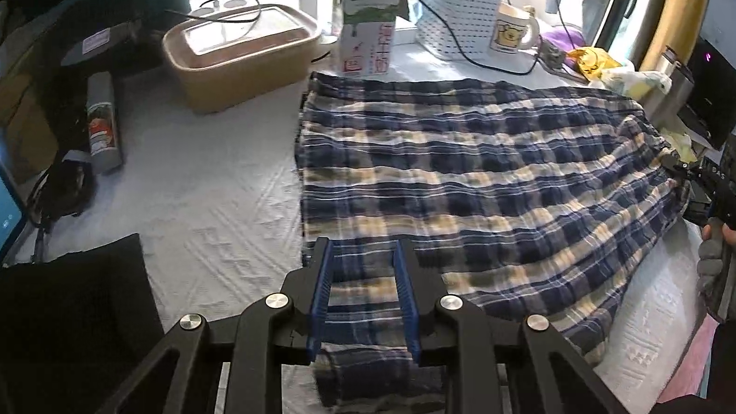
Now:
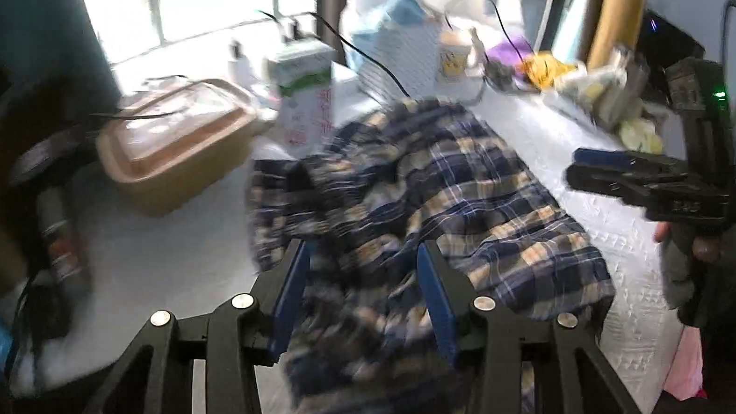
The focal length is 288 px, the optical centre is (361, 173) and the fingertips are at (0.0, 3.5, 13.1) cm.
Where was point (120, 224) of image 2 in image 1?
[166, 116]
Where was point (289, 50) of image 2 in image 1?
out of view
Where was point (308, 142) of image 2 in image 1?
[363, 72]
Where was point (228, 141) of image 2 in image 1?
[287, 54]
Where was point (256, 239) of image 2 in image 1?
[304, 132]
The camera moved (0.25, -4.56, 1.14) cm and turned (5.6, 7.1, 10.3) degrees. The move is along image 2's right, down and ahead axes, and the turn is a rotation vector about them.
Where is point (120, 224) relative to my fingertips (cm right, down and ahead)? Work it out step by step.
In image 1: (166, 116)
Lens distortion: too large to triangulate
Depth ≈ 20.9 cm
Right of the camera ≈ -24.1 cm
Down from the camera ≈ 5.1 cm
From the fingertips = (right, down, depth) - fingertips = (-24.1, 5.1, 20.9) - (0.0, 3.5, 13.1) = (-24.1, 1.6, 7.8) cm
Between the fingers? no
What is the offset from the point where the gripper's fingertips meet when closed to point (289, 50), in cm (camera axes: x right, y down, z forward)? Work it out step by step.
In image 1: out of view, so can't triangulate
Depth ≈ 25.8 cm
Right of the camera ≈ -7.1 cm
Down from the camera ≈ -12.0 cm
From the fingertips = (right, down, depth) - fingertips = (-7.1, -12.0, 25.8) - (0.0, 3.5, 13.1) = (-7.1, -15.5, 12.7) cm
Between the fingers? no
